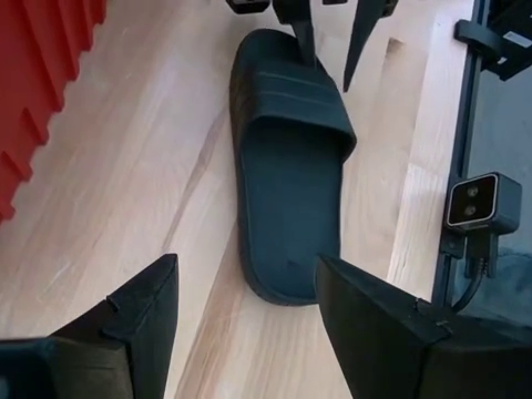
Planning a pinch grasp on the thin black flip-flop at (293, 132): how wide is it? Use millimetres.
95
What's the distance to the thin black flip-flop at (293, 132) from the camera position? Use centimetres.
30.3
